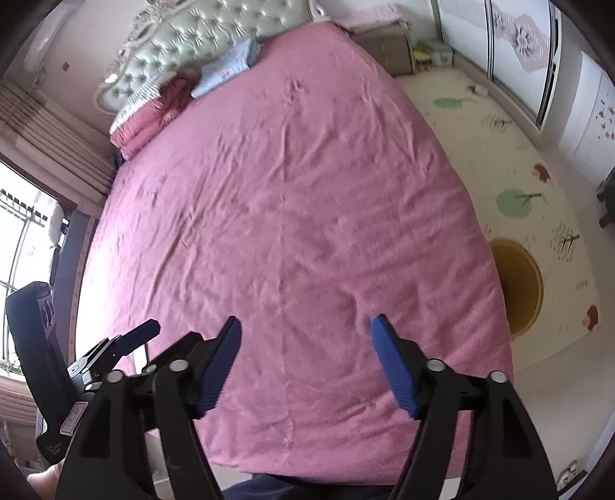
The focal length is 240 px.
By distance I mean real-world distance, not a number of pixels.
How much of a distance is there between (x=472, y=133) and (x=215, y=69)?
63.60 inches

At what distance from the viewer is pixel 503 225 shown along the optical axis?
730 mm

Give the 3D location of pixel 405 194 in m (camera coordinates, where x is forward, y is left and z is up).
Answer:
(0.405, -0.186, 0.121)

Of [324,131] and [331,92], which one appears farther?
[331,92]

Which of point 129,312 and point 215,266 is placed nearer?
point 215,266

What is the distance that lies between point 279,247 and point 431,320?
12.35 inches

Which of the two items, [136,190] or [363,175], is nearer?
[363,175]

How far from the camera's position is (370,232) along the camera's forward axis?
40.6cm

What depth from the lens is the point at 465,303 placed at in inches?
11.96

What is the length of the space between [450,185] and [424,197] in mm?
68

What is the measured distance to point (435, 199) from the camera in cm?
38.0

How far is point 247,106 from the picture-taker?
2.524 feet

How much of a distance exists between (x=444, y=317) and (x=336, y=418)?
0.23 m

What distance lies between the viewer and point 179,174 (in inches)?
30.83

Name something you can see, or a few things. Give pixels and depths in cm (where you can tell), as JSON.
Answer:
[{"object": "bed", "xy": [292, 200], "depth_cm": 49.9}, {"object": "yellow bin", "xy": [531, 285]}, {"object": "floor mat", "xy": [538, 162]}, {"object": "headboard", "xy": [200, 39]}]

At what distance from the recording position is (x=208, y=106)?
976 mm

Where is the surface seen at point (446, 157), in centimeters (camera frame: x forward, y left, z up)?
(41.3, -30.6, 21.8)

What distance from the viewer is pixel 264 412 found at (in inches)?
14.10
